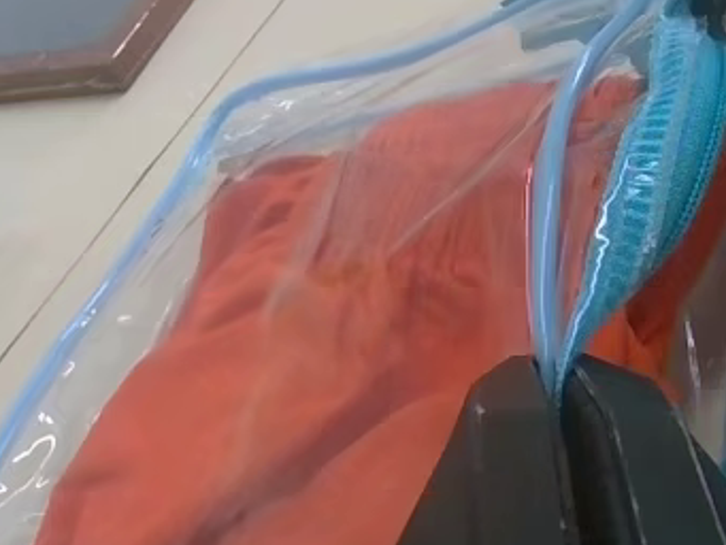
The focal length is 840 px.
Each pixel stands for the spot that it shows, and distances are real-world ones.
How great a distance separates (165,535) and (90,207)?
0.228m

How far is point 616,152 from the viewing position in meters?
0.114

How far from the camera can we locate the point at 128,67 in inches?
17.88

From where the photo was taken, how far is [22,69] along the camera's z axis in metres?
0.483

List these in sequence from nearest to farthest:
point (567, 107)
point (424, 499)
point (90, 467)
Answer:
1. point (424, 499)
2. point (567, 107)
3. point (90, 467)

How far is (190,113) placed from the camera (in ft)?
1.348

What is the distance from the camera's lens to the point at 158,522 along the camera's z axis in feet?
0.648

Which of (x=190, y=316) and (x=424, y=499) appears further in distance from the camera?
(x=190, y=316)

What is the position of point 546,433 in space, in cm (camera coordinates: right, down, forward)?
(1.6, 1.4, 7.1)

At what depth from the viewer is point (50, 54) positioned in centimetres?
48.4

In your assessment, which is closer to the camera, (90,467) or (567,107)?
(567,107)

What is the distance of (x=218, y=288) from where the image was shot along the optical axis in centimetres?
24.1

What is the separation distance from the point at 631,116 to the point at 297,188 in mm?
139

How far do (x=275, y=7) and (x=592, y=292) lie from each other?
1.250 ft

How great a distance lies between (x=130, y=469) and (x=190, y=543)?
1.02 inches

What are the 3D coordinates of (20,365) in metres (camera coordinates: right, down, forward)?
(-0.130, 0.036, 0.333)

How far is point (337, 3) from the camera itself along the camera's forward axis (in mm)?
422

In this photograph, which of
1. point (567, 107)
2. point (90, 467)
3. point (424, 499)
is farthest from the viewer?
point (90, 467)

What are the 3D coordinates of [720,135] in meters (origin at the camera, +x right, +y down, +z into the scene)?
(0.052, -0.020, 0.119)

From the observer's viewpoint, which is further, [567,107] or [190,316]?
[190,316]

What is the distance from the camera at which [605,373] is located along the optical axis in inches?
3.22

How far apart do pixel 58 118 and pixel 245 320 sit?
0.288 meters

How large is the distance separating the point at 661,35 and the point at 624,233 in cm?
4.5
